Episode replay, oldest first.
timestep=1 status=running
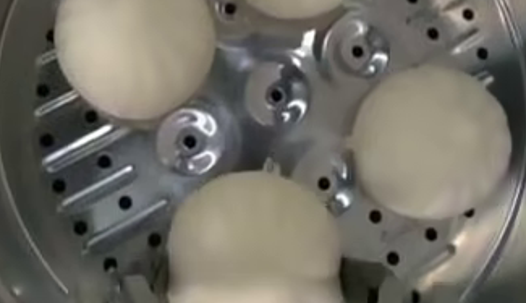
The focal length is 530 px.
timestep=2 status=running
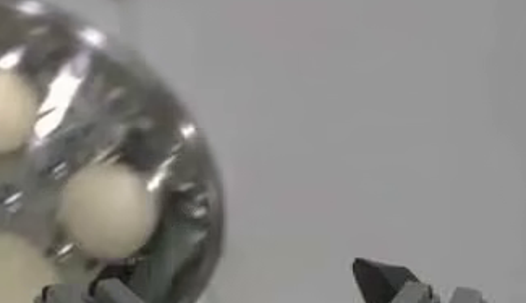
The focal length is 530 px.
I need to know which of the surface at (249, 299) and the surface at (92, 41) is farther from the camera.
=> The surface at (249, 299).
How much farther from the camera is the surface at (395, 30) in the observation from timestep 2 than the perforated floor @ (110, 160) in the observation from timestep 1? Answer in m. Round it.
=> 0.22 m.
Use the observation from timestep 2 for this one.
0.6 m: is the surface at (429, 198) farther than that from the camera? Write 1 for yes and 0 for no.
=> 0
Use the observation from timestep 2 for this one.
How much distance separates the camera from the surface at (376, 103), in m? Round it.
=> 0.48 m.
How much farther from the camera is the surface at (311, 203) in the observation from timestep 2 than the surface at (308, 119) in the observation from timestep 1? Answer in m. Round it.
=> 0.25 m.
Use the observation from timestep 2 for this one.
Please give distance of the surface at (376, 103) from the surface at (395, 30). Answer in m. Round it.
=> 0.07 m.
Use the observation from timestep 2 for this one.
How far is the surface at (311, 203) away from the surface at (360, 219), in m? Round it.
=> 0.07 m.
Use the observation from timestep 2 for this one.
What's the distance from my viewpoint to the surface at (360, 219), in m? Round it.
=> 0.48 m.
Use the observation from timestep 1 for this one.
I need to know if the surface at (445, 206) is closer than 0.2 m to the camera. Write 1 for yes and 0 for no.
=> 0
